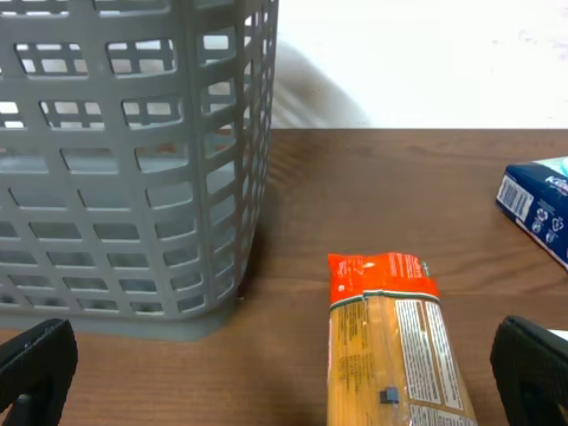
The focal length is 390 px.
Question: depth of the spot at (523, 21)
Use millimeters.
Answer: I'd say 511 millimeters.

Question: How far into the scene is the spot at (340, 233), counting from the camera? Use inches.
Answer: Close to 15.5 inches.

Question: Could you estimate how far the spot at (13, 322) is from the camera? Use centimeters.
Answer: I'd say 29.1 centimeters.

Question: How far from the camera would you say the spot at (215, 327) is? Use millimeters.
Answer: 296 millimeters, roughly.

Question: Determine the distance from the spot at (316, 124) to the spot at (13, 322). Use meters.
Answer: Just about 0.471 meters.

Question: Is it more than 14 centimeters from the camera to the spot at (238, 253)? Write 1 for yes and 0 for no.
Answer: 1

